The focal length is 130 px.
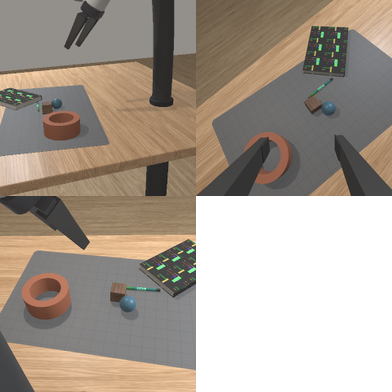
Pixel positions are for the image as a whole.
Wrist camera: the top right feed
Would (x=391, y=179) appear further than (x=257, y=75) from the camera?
No

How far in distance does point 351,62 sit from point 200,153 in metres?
0.54

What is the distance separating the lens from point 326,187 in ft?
1.04

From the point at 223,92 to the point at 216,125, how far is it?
0.11 m

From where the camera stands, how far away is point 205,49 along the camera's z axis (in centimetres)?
194.5

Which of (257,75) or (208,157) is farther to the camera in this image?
(257,75)

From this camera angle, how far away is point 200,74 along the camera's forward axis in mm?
1786

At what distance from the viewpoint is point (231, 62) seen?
1775mm

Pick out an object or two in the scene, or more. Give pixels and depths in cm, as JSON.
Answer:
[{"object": "cube", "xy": [313, 104], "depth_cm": 36.5}, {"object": "book", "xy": [326, 51], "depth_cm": 44.4}, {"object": "ball", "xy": [328, 108], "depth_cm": 35.0}, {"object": "pen", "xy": [321, 87], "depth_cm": 41.1}]

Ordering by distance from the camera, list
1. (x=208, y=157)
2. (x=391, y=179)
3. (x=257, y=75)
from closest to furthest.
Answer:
(x=391, y=179), (x=208, y=157), (x=257, y=75)

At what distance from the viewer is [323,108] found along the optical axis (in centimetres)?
35.9

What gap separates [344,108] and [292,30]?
1.72 meters

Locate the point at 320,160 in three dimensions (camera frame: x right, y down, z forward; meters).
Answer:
(0.069, 0.162, 0.342)

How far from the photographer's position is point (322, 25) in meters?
0.52

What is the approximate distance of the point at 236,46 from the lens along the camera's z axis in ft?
6.14

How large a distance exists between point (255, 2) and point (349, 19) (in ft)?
7.28

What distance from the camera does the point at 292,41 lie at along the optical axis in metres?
0.51

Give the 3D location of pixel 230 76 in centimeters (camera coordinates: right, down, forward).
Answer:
(-76.5, -26.3, 169.4)
